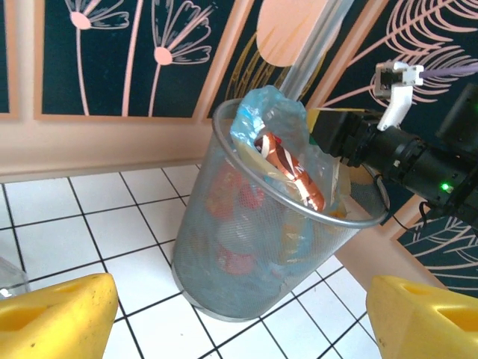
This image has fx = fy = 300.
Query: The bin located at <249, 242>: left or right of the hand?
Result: Right.
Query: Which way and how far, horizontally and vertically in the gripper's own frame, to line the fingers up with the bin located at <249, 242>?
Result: Right 0.5 inches; down 6.0 inches.
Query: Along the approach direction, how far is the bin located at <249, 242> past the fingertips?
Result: ~8.6 inches.
